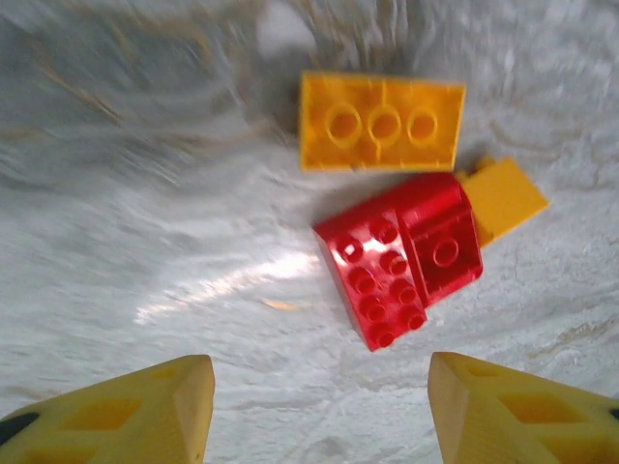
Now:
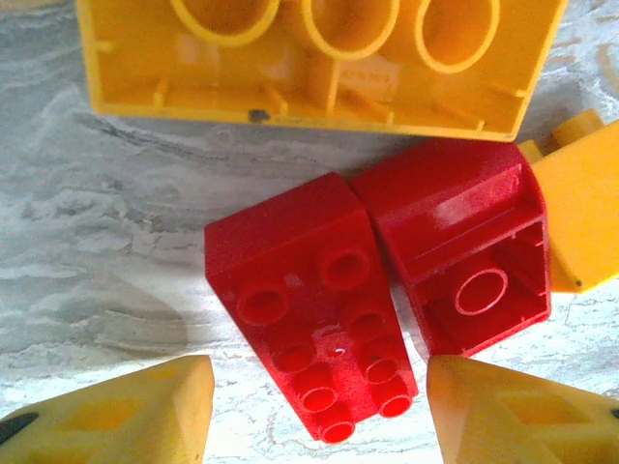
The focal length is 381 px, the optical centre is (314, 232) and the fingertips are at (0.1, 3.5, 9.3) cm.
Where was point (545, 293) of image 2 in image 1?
[477, 254]
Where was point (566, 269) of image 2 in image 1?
[485, 229]
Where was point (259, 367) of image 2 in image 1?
[336, 315]
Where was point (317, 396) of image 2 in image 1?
[378, 315]
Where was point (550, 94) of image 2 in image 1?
[471, 145]
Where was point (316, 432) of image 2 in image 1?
[375, 338]
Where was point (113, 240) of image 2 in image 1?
[270, 236]
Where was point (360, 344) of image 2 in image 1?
[396, 279]
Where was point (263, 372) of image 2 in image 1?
[337, 319]
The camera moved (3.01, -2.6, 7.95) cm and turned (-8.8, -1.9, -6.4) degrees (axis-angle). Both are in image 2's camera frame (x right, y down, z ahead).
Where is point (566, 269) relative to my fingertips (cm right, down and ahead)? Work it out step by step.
Same point in image 1: (485, 229)
Lens distortion: small
Corrected for the turn = (485, 229) rotated by (8.8, 1.9, 6.4) degrees = (505, 190)
Shift in y = 190 - 269 = -79 px
Pixels from centre = 190 - 232 = -42 px
Depth = (focal length * move down - pixels from centre * move ahead) / shift = (381 * (-2.6) - (-42) * 7.95) / (-79) = (-990.6 - (-333.9)) / (-79) = -656.7 / (-79) = 8.3 cm
Right of the camera = (x - centre x) * depth / focal length = (566 - 314) * 8.3 / 381 = 5.5 cm
Down from the camera = (y - centre y) * depth / focal length = (269 - 232) * 8.3 / 381 = 0.8 cm
From the fingertips = (right, down, depth) - fingertips = (5.5, 0.8, 8.3) - (0.1, 3.5, 9.3) = (5.4, -2.7, -1.0) cm
Is that point where the fingertips would close? no
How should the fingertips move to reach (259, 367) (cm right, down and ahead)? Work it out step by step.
Same point in image 1: (336, 315)
Lens distortion: small
Corrected for the turn = (336, 315) rotated by (8.8, 1.9, 6.4) degrees = (342, 258)
Shift in y = 258 - 367 = -109 px
Pixels from centre = 258 - 232 = 26 px
Depth = (focal length * move down - pixels from centre * move ahead) / shift = (381 * (-2.6) - 26 * 7.95) / (-109) = (-990.6 - 206.7) / (-109) = -1197.3 / (-109) = 11.0 cm
Right of the camera = (x - centre x) * depth / focal length = (259 - 314) * 11.0 / 381 = -1.6 cm
Down from the camera = (y - centre y) * depth / focal length = (367 - 232) * 11.0 / 381 = 3.9 cm
From the fingertips = (right, down, depth) - fingertips = (-1.6, 3.9, 11.0) - (0.1, 3.5, 9.3) = (-1.7, 0.4, 1.7) cm
Is that point where the fingertips would close? maybe
